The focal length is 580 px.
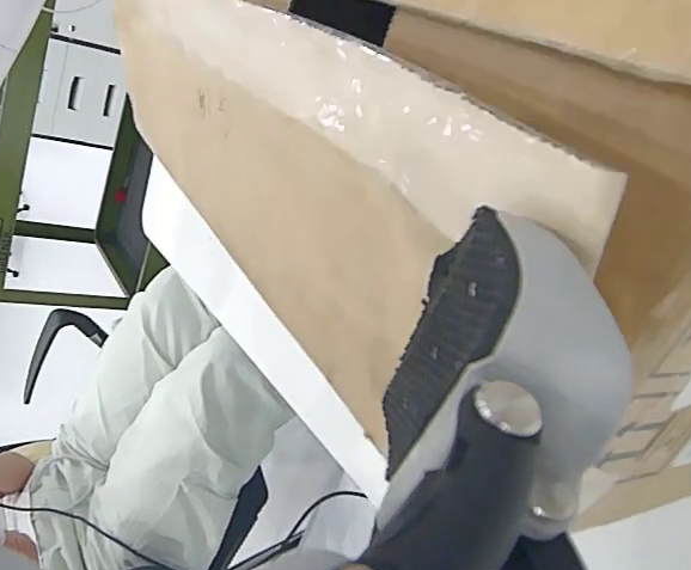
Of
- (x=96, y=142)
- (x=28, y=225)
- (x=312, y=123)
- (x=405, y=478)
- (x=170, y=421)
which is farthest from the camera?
(x=96, y=142)

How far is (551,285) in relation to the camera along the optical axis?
0.093 metres

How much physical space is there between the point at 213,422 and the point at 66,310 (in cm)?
44.8

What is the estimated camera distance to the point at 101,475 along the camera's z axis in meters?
0.859

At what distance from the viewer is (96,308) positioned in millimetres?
1014

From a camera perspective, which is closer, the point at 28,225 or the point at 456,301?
the point at 456,301

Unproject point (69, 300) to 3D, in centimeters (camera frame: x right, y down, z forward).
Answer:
(-50.4, 3.7, 97.8)

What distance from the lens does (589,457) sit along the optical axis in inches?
3.59

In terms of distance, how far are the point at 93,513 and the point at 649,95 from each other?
86.6 cm

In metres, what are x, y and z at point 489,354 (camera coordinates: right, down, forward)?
(0.019, 0.009, 0.086)

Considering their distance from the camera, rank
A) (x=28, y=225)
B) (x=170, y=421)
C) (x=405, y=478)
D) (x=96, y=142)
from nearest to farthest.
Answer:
(x=405, y=478)
(x=170, y=421)
(x=28, y=225)
(x=96, y=142)

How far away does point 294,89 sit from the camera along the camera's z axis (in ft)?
0.550

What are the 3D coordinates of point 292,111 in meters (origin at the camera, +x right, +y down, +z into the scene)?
(-0.016, -0.052, 0.172)

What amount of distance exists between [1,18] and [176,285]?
54.2 cm

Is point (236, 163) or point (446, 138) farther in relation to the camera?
point (236, 163)

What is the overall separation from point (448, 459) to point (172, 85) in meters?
0.220

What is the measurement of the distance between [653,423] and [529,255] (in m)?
0.089

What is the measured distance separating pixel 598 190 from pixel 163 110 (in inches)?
8.63

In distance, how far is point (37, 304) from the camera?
0.938 meters

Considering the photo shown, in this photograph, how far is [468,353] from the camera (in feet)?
0.288

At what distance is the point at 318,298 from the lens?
18.0cm

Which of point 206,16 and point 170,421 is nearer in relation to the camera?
point 206,16

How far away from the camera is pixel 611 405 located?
3.57 inches
